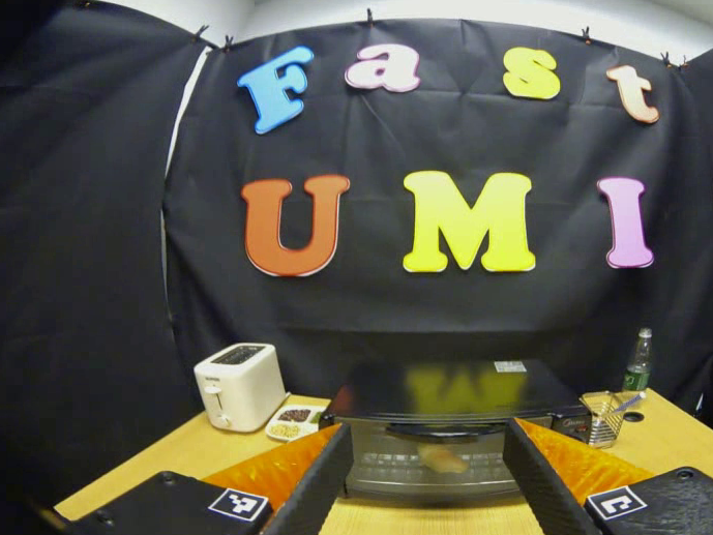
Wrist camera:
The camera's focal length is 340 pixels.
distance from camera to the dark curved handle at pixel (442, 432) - 28.1 cm
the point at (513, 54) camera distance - 72.0 cm
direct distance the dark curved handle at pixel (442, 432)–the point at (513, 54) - 109.2 cm
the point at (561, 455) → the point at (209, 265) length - 90.2 cm
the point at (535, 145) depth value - 70.9 cm
